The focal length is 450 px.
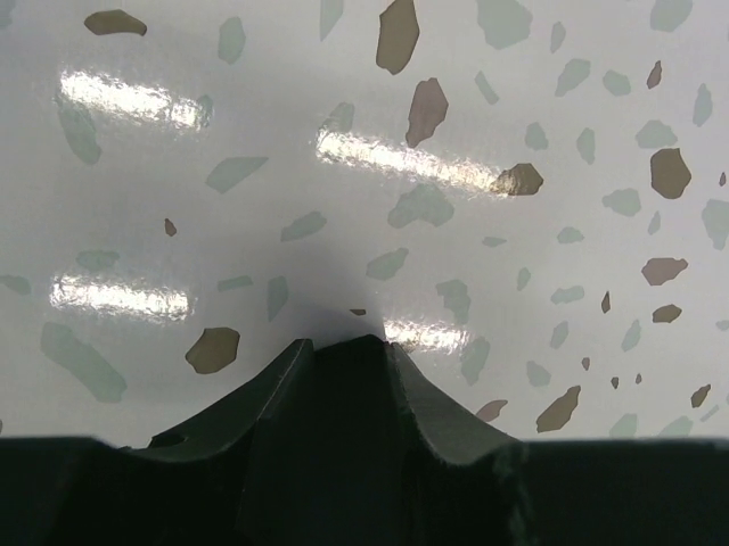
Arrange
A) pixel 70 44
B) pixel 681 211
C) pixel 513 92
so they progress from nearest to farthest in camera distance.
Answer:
1. pixel 70 44
2. pixel 513 92
3. pixel 681 211

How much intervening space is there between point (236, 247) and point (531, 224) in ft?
0.33

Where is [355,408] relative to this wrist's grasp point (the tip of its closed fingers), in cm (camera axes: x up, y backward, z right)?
(-2.3, -1.0, 0.2)

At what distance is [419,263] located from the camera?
15.1cm

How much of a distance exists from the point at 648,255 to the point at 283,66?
14.9 centimetres

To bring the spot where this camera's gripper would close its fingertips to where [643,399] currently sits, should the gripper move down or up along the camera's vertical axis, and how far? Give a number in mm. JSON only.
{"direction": "down", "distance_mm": 30}

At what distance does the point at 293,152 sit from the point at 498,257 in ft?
0.26

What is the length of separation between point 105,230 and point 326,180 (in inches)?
2.58

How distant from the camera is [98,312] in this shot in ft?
0.44

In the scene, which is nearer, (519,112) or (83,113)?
(83,113)

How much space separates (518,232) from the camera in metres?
0.16

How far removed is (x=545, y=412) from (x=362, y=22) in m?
0.16

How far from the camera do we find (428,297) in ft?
0.51

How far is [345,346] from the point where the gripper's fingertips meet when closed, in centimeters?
0.6

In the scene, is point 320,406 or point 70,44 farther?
point 320,406

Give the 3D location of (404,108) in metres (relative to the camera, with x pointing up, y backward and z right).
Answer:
(0.051, -0.135, 0.010)

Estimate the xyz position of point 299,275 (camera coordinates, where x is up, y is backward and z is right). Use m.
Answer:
(0.000, -0.143, -0.023)

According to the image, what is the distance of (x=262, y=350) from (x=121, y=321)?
0.144ft

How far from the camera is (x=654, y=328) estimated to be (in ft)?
0.60

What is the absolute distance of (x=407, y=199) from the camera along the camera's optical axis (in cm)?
14.3

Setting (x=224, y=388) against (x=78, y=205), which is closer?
(x=78, y=205)

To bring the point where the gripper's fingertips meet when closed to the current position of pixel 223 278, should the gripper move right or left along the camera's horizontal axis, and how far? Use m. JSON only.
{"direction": "left", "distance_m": 0.038}

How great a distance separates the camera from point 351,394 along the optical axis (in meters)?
0.16

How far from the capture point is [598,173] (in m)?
0.15

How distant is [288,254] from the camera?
0.14 metres

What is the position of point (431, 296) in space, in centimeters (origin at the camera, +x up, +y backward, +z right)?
(-0.7, -15.6, 2.1)

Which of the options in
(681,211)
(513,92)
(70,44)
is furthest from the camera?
(681,211)
